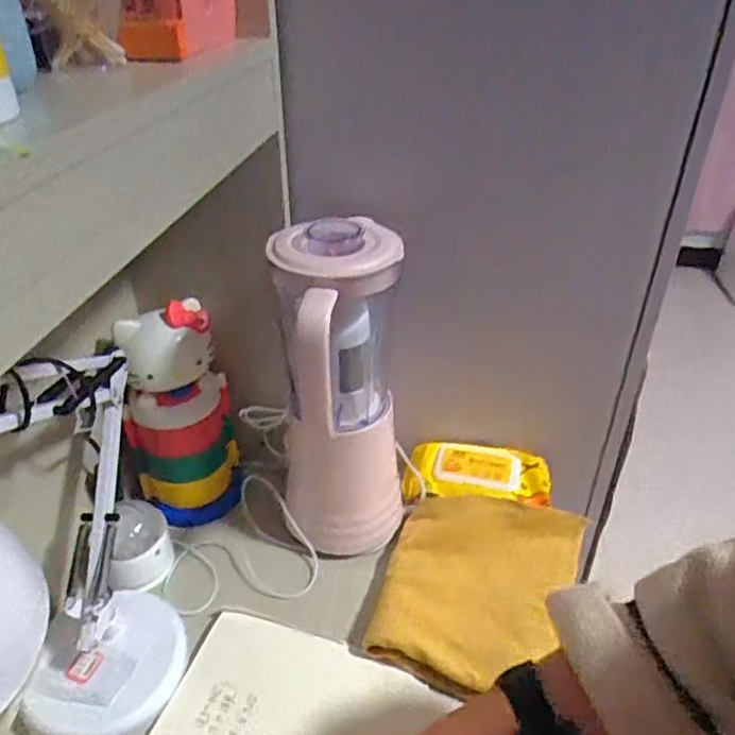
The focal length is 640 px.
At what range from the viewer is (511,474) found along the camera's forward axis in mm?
743

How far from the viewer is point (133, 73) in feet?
1.425

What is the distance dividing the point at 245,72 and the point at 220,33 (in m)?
0.038

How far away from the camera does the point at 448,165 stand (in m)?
0.573

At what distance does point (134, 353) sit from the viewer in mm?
644

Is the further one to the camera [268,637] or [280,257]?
[268,637]

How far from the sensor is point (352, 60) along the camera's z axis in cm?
50.0

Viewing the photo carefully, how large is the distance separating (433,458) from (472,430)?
110 millimetres

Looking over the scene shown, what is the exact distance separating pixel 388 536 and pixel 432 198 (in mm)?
370

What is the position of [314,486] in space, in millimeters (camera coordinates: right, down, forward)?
(-55, 126, 671)

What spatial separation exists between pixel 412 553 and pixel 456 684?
5.56 inches

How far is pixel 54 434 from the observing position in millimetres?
619

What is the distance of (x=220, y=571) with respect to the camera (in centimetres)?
69.3

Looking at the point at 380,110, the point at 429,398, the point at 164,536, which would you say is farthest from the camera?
the point at 429,398

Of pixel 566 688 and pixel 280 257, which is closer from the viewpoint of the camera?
pixel 566 688

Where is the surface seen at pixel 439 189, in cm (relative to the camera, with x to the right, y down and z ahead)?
(7.0, -17.4, 62.2)

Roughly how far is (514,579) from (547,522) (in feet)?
0.253

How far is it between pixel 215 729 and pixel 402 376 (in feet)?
1.432

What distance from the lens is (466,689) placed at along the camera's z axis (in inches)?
22.45

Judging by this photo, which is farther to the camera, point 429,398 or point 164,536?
point 429,398

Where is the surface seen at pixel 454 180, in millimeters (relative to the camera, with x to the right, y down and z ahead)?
(81, -176, 597)

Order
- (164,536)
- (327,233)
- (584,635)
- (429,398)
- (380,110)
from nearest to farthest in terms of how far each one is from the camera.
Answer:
(584,635) < (380,110) < (327,233) < (164,536) < (429,398)

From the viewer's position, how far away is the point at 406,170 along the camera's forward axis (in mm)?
580
